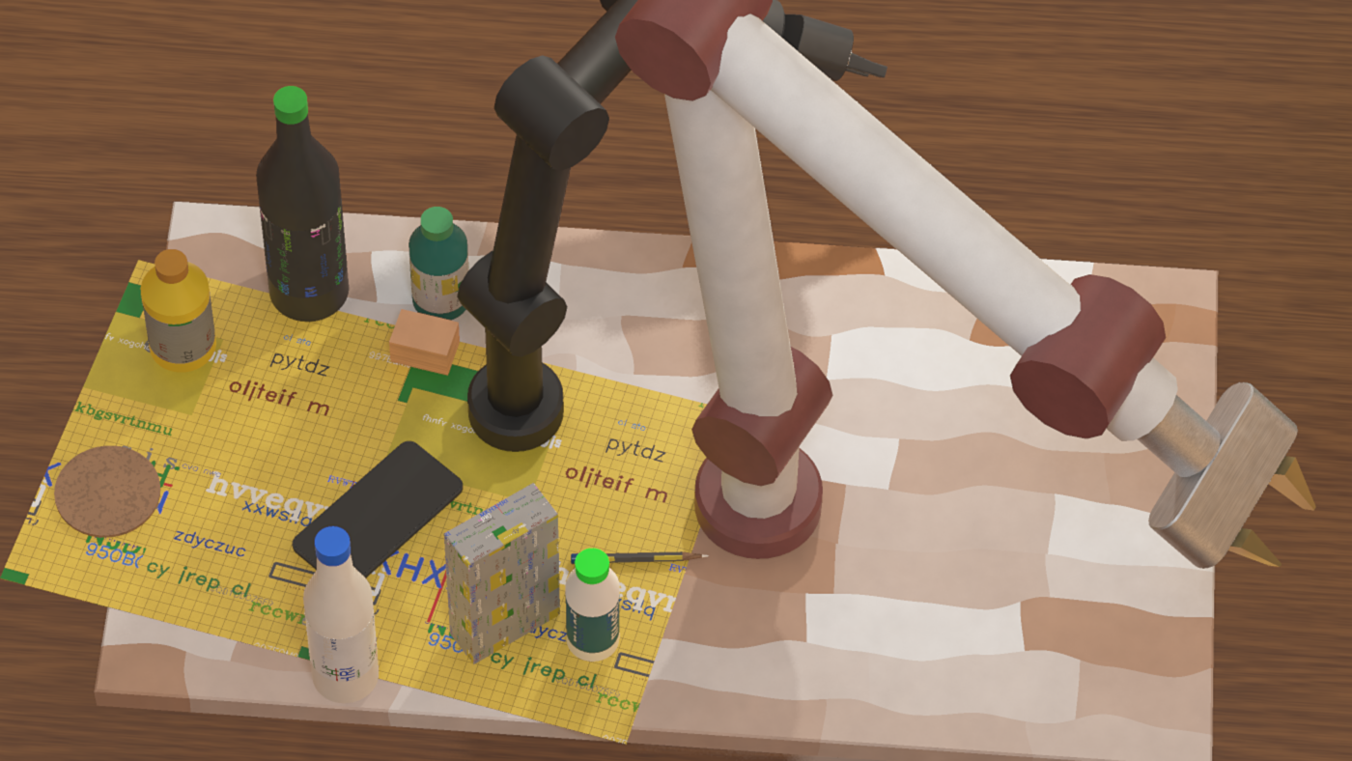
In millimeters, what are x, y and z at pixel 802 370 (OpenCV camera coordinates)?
(113, -9, 4127)

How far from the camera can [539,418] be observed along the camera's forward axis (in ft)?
14.079

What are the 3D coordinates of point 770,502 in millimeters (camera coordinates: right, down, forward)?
(85, 111, 4215)

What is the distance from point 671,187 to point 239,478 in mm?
1048

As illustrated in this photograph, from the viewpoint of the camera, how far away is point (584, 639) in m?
4.161

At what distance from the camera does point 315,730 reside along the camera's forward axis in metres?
4.832

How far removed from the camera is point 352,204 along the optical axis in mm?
5197

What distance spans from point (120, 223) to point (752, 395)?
4.316 ft

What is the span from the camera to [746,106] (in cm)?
371.1

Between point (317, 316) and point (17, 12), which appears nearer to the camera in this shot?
point (317, 316)

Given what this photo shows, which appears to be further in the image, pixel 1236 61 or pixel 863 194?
pixel 1236 61

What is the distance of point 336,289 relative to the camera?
14.327 ft

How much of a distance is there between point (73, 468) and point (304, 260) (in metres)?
0.287

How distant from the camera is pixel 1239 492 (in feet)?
12.379

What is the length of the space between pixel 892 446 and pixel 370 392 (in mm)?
490

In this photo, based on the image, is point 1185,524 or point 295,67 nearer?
point 1185,524

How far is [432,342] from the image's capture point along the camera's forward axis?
4338 millimetres
